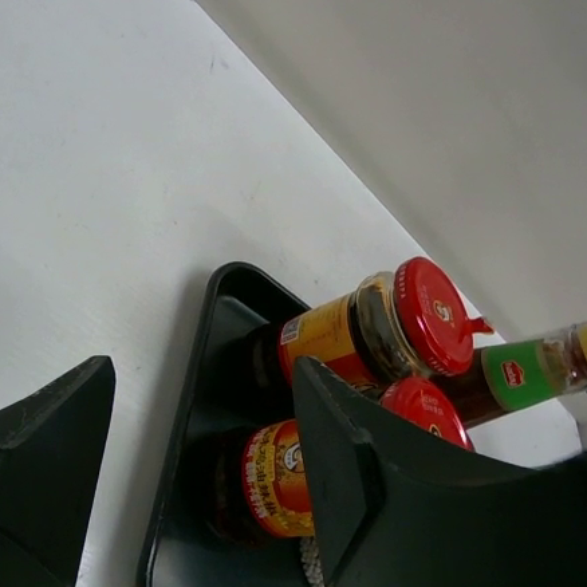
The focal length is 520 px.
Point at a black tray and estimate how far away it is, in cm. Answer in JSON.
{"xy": [196, 578], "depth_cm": 27.5}
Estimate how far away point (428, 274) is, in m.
0.279
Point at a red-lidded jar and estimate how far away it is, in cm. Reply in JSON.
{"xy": [405, 326], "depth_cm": 26.0}
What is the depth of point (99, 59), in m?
0.372
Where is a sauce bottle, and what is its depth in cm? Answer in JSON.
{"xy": [517, 375], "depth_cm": 29.6}
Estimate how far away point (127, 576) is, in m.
0.252
